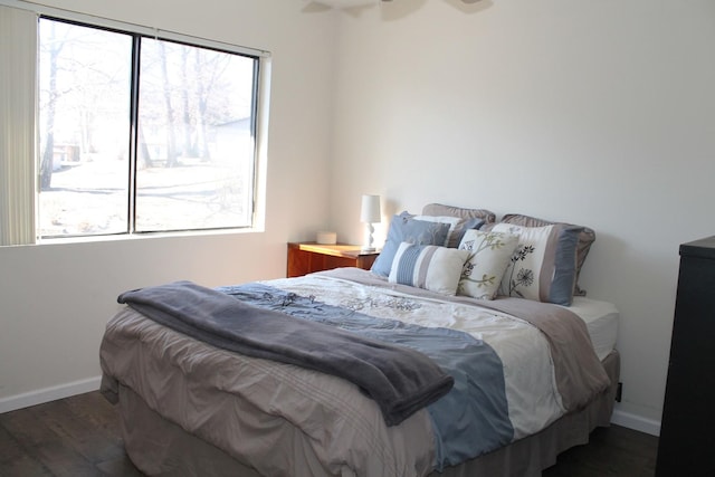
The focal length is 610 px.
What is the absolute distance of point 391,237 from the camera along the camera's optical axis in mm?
3762

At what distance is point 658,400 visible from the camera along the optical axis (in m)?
3.26

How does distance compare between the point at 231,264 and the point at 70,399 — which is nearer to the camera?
the point at 70,399

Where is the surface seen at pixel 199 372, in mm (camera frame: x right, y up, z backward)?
(-576, -488, -2219)

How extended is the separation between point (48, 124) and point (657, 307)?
135 inches

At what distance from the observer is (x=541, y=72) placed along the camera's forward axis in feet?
11.7

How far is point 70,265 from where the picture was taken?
11.2 feet

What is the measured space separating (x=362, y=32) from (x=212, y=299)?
2691mm

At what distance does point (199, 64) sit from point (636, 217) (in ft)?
9.33

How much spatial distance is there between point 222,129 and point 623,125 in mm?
2559

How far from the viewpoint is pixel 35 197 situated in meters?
3.28

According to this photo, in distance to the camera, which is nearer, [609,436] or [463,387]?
[463,387]

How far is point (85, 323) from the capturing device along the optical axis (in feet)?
11.5

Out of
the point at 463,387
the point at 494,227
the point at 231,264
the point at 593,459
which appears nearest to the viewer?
the point at 463,387

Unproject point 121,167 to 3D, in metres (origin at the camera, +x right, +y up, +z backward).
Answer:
(-1.44, 0.44, -3.71)

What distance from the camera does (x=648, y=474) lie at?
279cm

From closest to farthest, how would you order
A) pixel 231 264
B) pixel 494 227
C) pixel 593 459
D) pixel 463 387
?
pixel 463 387 < pixel 593 459 < pixel 494 227 < pixel 231 264

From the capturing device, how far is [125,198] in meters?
3.75

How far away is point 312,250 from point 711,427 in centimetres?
336

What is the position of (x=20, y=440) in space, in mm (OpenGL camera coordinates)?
(-1606, -964, -2906)

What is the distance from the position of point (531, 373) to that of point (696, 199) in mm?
1394

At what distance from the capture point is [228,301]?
2619 mm

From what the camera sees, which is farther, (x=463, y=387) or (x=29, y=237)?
(x=29, y=237)
